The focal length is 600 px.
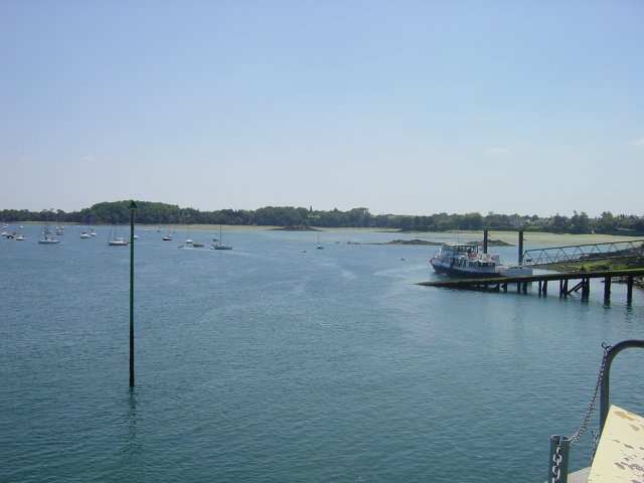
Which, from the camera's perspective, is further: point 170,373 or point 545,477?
point 170,373

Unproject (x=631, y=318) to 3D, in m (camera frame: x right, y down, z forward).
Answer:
(28.80, 7.16, 55.56)

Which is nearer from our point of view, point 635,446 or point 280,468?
point 635,446

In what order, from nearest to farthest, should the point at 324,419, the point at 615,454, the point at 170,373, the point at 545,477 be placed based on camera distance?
the point at 615,454
the point at 545,477
the point at 324,419
the point at 170,373

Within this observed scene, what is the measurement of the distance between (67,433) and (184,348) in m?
15.5

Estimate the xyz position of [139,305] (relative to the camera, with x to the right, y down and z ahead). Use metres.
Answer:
(-18.11, 6.34, 59.22)

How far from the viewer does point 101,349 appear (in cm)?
3894

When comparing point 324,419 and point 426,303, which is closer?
point 324,419

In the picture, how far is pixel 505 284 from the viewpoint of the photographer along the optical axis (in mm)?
77750

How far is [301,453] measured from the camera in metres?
23.1

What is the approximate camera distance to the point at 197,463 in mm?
22062

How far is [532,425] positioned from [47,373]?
25.3m

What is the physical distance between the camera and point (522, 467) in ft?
72.6

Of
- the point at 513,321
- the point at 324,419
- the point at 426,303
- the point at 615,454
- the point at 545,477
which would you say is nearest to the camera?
the point at 615,454

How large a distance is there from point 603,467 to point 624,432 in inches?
66.3

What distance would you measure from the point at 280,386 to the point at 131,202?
12.2 m

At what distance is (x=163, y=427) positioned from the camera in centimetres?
2561

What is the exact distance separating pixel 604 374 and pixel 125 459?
18024 millimetres

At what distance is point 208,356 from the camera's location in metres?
37.9

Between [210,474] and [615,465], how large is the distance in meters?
14.8

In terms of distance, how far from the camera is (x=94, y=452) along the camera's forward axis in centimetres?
2295

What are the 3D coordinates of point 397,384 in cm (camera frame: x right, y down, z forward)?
(410, 773, 3219)

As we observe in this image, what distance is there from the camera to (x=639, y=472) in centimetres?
1031
